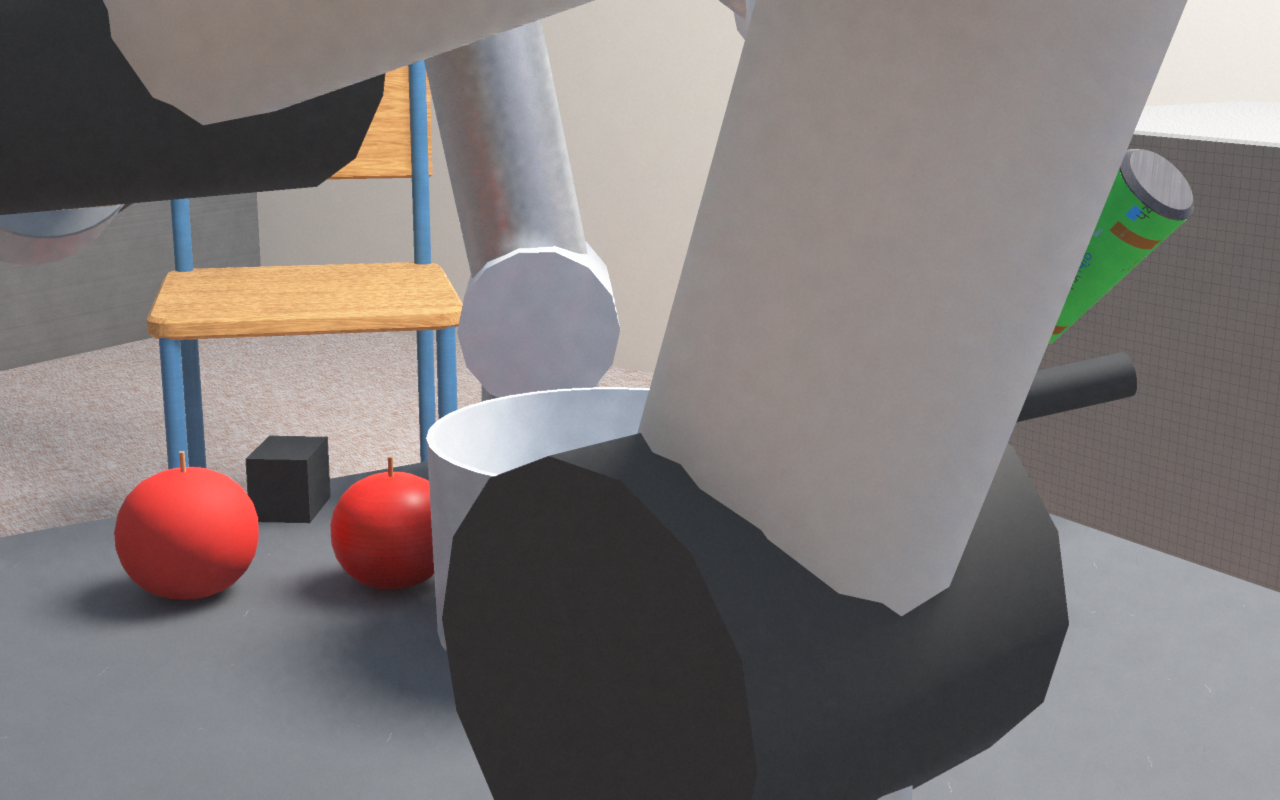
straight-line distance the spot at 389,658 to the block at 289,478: 20.6 centimetres
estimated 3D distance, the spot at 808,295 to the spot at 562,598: 8.7 centimetres
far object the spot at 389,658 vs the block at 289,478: The block at 289,478
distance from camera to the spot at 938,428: 30.1 centimetres
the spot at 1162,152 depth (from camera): 174.0 centimetres
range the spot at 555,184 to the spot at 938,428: 62.4 centimetres
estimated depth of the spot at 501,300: 89.1 centimetres
